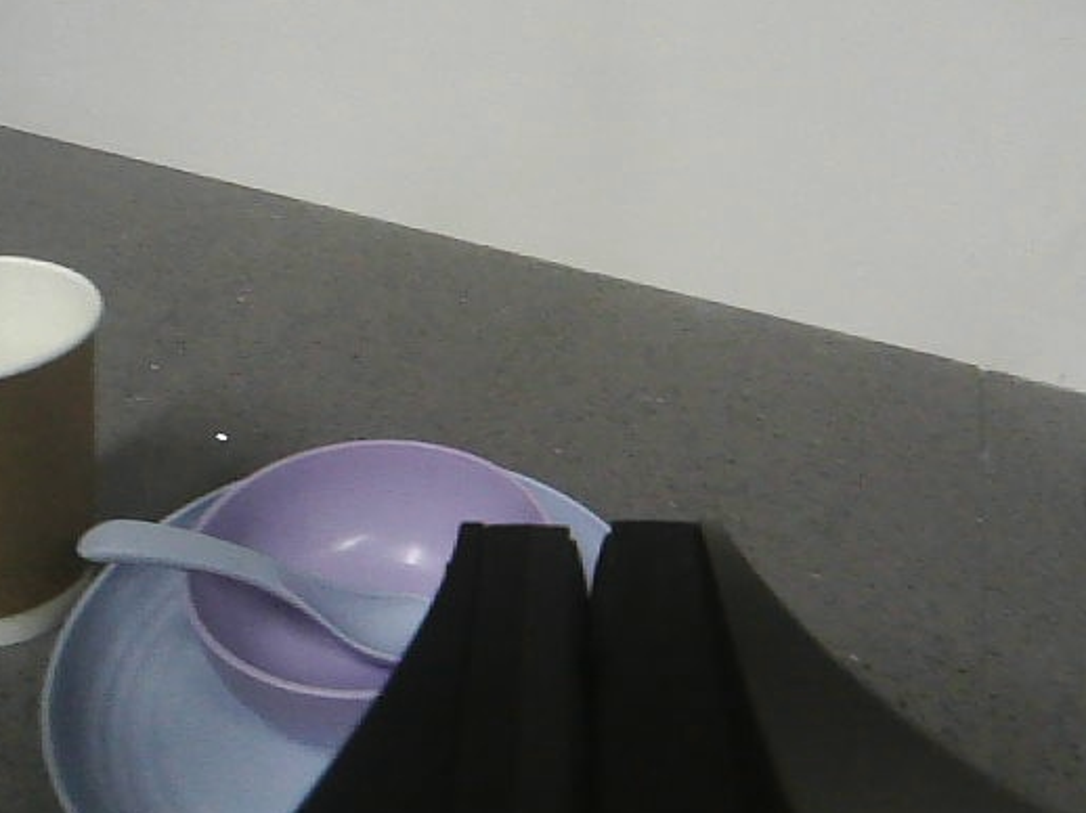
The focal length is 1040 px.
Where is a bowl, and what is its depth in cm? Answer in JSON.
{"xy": [363, 514], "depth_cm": 42.9}
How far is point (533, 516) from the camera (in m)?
0.406
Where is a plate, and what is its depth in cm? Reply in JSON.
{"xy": [166, 770], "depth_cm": 34.8}
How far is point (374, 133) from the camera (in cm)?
74.1
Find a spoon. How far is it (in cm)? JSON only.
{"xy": [376, 623], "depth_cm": 40.2}
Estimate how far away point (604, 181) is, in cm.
70.0
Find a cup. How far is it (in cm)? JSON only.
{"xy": [9, 323], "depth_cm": 40.2}
